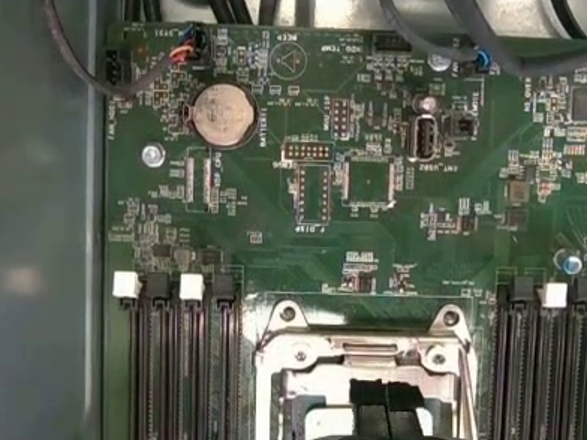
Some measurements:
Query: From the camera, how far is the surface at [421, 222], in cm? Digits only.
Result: 20
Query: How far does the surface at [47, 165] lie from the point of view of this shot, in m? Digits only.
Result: 0.17
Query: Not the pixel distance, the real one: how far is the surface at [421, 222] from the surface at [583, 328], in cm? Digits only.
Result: 7
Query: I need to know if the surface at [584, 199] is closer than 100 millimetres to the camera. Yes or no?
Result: no
